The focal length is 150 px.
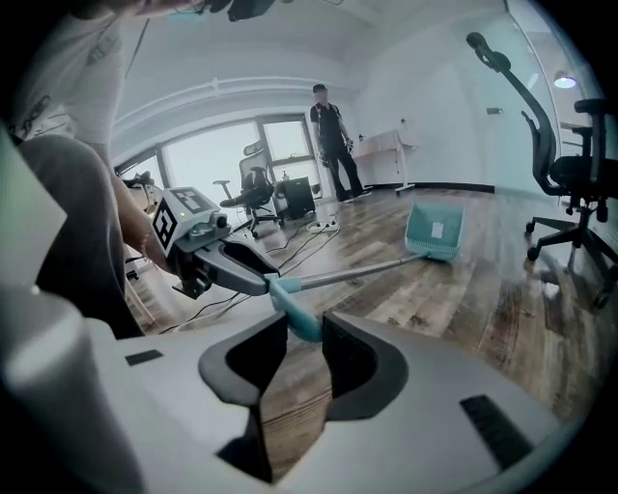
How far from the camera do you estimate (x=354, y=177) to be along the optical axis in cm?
221.3

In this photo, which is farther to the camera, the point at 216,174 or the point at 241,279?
the point at 216,174

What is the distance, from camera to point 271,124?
7.340ft

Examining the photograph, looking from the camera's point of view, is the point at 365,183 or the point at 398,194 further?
the point at 365,183

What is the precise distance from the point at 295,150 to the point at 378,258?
2764 millimetres

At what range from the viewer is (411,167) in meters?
2.014

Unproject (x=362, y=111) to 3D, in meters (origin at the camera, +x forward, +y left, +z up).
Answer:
(2.225, -1.111, 2.634)

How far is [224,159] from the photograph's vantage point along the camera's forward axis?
213.7 cm

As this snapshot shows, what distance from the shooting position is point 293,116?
7.592 feet

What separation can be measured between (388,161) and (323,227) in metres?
2.334

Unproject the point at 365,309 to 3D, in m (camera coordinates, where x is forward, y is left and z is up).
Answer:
(0.411, -0.181, -0.208)

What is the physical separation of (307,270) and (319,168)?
2.597 metres

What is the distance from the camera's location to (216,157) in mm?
2072

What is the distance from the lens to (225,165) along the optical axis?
216.9 cm

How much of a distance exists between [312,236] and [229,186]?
2.041 m

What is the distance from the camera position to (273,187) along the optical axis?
181.6 cm

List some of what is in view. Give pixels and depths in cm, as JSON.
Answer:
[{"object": "person", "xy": [333, 140], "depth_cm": 185.9}, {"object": "pan", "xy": [432, 233], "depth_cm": 54.1}]

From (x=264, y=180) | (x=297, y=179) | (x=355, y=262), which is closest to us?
(x=355, y=262)
